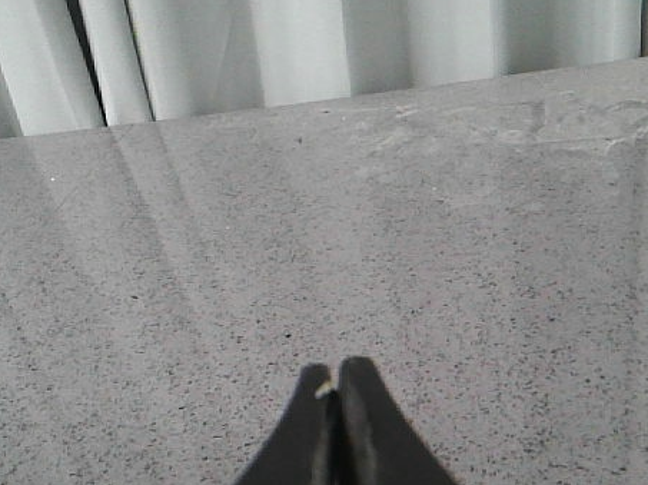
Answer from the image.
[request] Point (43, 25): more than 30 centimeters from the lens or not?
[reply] yep
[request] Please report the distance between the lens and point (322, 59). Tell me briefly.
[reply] The depth is 75.3 centimeters.
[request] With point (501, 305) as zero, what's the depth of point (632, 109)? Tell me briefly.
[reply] Around 20.4 centimeters, I think.
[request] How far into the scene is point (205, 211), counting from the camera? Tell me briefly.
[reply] It's roughly 57.4 centimeters from the lens.
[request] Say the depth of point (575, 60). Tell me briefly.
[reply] Around 73.1 centimeters.
